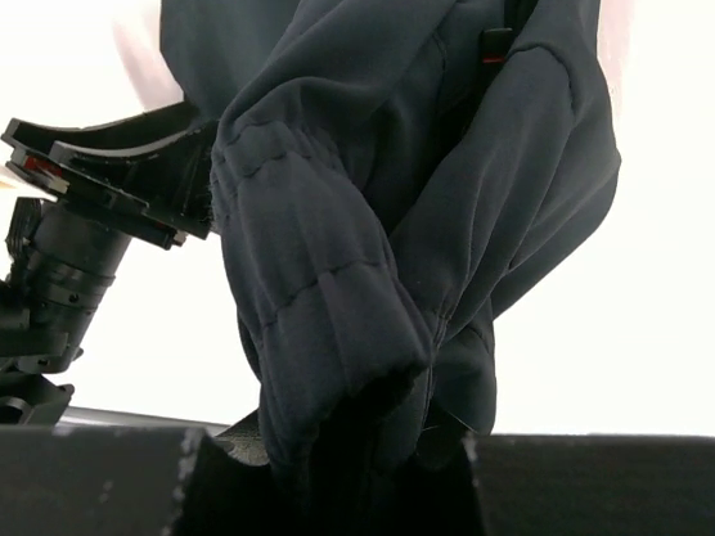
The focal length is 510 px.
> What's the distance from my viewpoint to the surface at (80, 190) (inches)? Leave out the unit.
11.9
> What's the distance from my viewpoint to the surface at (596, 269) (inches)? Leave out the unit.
14.1
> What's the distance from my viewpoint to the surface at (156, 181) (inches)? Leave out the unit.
12.4
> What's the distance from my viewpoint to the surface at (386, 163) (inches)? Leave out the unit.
5.1
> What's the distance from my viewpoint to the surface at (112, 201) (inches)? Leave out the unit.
12.2
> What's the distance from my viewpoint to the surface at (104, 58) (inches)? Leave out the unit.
17.3
